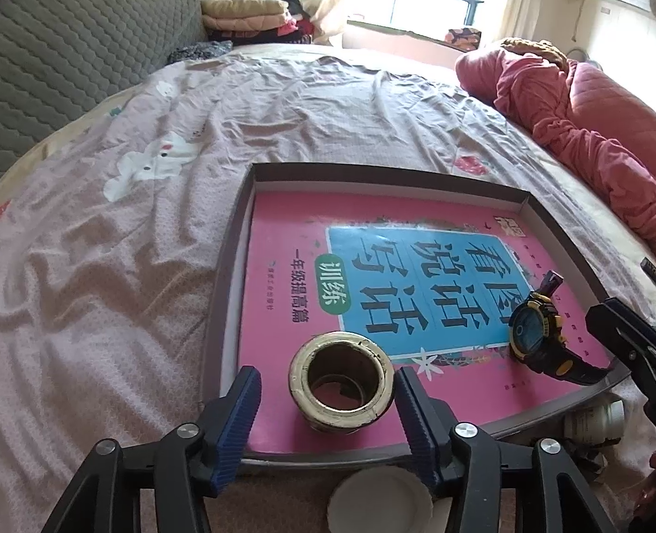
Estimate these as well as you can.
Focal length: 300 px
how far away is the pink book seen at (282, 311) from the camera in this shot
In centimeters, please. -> 17.3cm.
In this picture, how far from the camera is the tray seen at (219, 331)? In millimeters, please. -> 138mm.
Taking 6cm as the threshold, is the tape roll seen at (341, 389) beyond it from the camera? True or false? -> True.
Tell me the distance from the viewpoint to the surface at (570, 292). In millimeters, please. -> 212mm.
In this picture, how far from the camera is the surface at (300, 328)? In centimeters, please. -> 16.5cm.
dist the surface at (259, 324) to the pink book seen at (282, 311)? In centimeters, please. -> 1.6cm.
